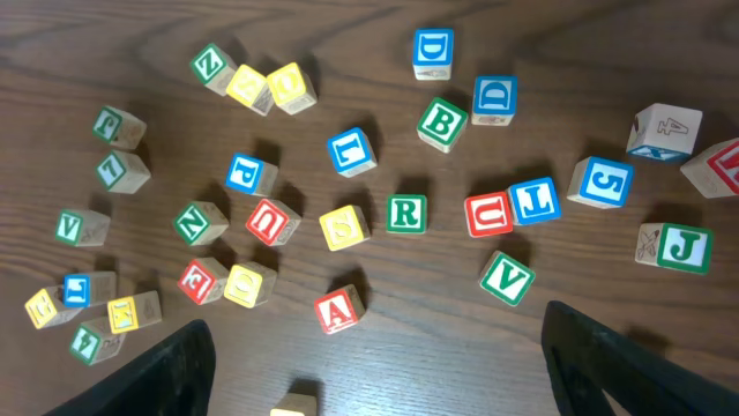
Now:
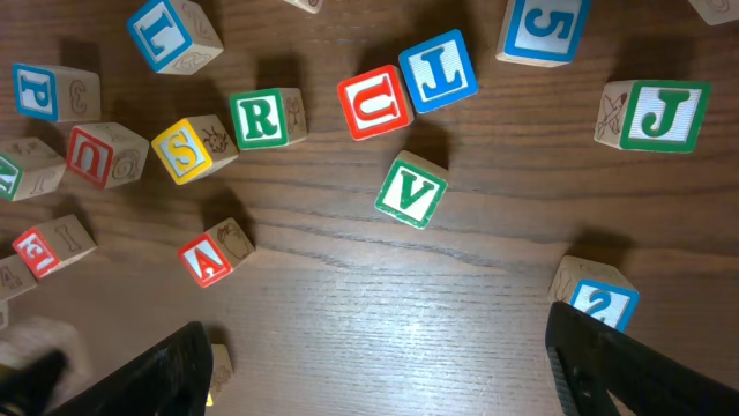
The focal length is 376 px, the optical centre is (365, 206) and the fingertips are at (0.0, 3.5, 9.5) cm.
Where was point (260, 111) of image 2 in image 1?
[407, 208]
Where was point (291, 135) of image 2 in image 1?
[425, 227]
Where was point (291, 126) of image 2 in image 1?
[426, 221]
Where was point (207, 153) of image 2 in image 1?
[360, 231]
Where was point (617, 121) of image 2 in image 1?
[653, 248]
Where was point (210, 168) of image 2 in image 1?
[357, 242]
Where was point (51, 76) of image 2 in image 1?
[260, 164]
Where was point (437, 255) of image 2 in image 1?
[515, 335]
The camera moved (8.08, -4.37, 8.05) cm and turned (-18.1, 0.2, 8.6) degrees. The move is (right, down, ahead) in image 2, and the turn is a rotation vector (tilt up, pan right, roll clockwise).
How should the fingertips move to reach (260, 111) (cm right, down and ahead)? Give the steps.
Same point in image 1: (407, 208)
Lens distortion: small
With the camera's turn undone = (407, 208) rotated by (18.1, -0.2, -8.6) degrees = (398, 79)
Shift in x = 398 − 260 = 138 px
Pixels from centre = 398 − 365 = 33 px
Depth = (focal length × move right − pixels from centre × move ahead) / shift = (376 × 8.08 − 33 × 8.05) / 138 = (3038.08 − 265.65) / 138 = 2772.43 / 138 = 20.1 cm
Right of the camera = (x − centre x) × depth / focal length = (260 − 365) × 20.1 / 376 = -5.6 cm
Down from the camera = (y − centre y) × depth / focal length = (111 − 206) × 20.1 / 376 = -5.1 cm
Offset = (right, down, depth) − fingertips = (-5.6, -5.1, 20.1) − (0.0, 3.5, 9.5) = (-5.6, -8.6, 10.6) cm
Between the fingers? no
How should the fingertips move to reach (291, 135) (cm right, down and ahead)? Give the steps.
Same point in image 1: (425, 227)
Lens distortion: small
With the camera's turn undone = (425, 227) rotated by (18.1, -0.2, -8.6) degrees = (419, 97)
Shift in x = 419 − 291 = 128 px
Pixels from centre = 419 − 365 = 54 px
Depth = (focal length × move right − pixels from centre × move ahead) / shift = (376 × 8.08 − 54 × 8.05) / 128 = (3038.08 − 434.7) / 128 = 2603.38 / 128 = 20.3 cm
Right of the camera = (x − centre x) × depth / focal length = (291 − 365) × 20.3 / 376 = -4.0 cm
Down from the camera = (y − centre y) × depth / focal length = (135 − 206) × 20.3 / 376 = -3.8 cm
Offset = (right, down, depth) − fingertips = (-4.0, -3.8, 20.3) − (0.0, 3.5, 9.5) = (-4.0, -7.3, 10.8) cm
Between the fingers? no
